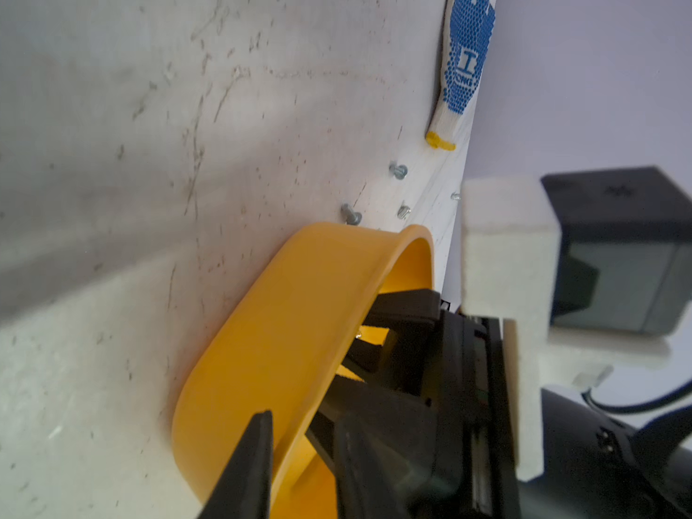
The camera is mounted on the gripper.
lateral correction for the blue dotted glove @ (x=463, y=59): Right.
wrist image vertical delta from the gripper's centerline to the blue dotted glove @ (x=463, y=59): Up by 11 centimetres.
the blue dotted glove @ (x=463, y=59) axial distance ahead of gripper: 30 centimetres.
